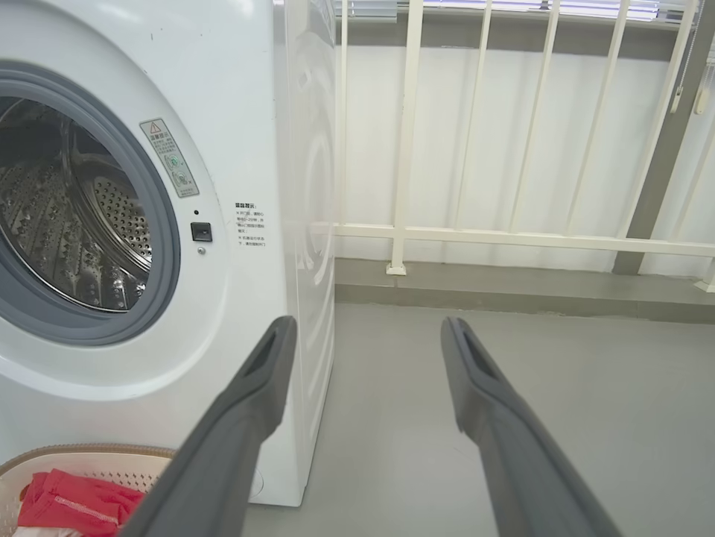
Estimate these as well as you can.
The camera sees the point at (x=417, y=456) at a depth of 69 cm.
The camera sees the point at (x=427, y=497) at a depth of 61 cm.
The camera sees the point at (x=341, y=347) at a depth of 104 cm.
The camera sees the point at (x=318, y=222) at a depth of 60 cm.
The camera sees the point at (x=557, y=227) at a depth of 141 cm.
